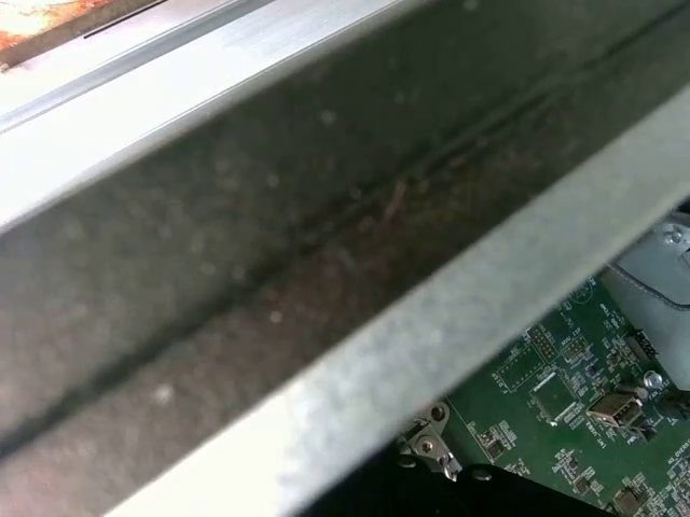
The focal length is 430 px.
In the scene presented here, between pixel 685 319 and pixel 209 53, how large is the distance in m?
0.266

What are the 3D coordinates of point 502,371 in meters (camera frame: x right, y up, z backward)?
(0.066, -0.045, -0.177)

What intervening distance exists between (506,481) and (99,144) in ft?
0.654

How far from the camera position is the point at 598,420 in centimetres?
17.8

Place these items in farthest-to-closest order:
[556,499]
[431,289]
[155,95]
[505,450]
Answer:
[155,95] → [505,450] → [556,499] → [431,289]

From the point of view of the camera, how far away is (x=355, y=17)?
0.706ft

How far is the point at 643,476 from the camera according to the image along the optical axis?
0.179 meters

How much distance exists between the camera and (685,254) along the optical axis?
0.214 meters

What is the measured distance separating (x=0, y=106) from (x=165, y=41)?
0.076m

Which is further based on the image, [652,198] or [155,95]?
[155,95]

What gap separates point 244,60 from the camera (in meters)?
0.203

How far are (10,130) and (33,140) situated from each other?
1.0cm

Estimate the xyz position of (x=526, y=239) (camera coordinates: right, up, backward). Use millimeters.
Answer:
(10, 1, -24)

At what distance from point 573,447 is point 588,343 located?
1.75 inches

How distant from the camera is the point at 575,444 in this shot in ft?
0.580

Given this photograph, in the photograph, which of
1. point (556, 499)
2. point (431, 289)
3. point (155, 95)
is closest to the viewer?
point (431, 289)

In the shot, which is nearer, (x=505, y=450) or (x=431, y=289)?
(x=431, y=289)

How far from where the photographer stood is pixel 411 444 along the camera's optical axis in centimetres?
16.1

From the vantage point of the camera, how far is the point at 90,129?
0.188 metres

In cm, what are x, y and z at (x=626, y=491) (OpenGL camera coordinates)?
(11.8, -9.6, -17.7)

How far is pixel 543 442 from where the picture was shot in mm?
175

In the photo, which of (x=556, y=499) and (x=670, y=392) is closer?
(x=556, y=499)

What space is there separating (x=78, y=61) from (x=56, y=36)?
0.013 m
